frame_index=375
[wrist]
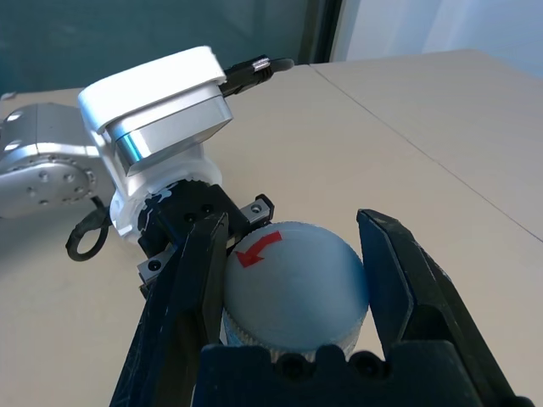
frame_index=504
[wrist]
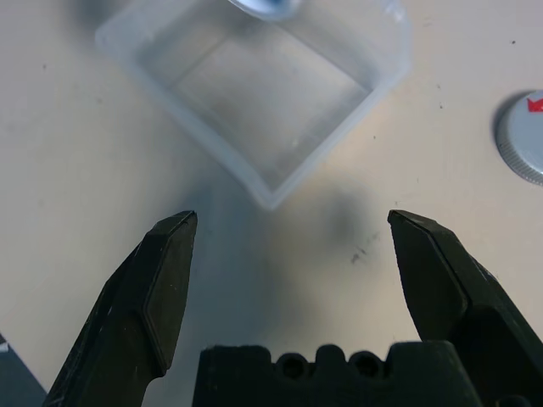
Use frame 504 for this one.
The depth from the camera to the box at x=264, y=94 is 20.0 centimetres.
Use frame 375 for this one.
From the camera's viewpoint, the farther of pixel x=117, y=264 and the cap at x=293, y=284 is pixel x=117, y=264.
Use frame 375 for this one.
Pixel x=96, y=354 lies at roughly 28.9 centimetres from the camera.
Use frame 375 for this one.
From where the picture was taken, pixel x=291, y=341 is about 10.3 centimetres away.
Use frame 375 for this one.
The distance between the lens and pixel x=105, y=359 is 28.7 centimetres.
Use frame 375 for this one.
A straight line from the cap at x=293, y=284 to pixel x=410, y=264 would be 3.6 centimetres long.
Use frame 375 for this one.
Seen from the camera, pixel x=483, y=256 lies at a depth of 40.1 centimetres.
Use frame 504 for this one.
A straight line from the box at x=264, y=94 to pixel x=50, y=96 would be 13.8 centimetres long.
